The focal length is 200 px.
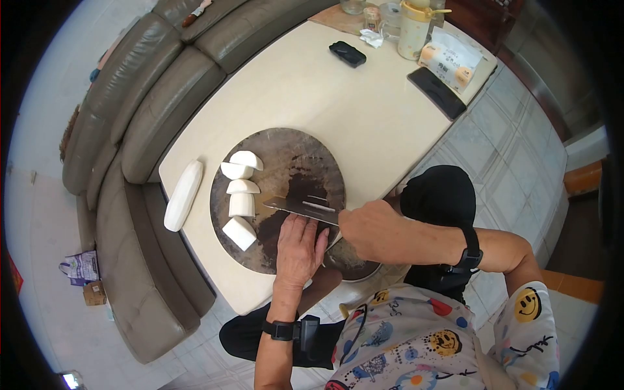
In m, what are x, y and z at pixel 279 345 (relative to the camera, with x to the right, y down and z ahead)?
(-0.054, 0.242, 0.281)

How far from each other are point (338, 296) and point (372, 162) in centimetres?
66.7

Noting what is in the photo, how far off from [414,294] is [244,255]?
0.365 metres

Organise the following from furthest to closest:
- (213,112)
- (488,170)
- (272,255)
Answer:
(488,170) → (213,112) → (272,255)

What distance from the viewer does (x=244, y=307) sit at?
1.444ft

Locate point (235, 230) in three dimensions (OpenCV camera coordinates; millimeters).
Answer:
(-147, 49, 369)

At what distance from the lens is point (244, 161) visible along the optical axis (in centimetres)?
37.5

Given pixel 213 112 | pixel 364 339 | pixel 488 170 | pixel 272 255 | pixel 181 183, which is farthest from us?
pixel 488 170

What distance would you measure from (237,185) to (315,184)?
0.494ft

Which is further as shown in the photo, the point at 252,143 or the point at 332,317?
the point at 332,317

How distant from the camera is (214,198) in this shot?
17.18 inches

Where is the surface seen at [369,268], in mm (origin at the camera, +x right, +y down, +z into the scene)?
(259, 278, 825)

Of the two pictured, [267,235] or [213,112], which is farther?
[213,112]

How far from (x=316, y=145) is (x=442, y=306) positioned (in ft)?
1.350

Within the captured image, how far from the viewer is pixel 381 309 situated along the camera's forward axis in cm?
35.3

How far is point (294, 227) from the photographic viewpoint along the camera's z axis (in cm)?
33.3

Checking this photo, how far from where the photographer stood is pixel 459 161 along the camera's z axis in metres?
0.749

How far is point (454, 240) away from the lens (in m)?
0.195

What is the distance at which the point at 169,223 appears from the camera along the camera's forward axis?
1.512 feet

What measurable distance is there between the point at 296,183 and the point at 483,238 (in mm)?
339

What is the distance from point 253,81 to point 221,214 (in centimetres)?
40.0

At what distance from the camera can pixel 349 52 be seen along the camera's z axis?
0.403m

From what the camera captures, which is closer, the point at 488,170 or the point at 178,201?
the point at 178,201
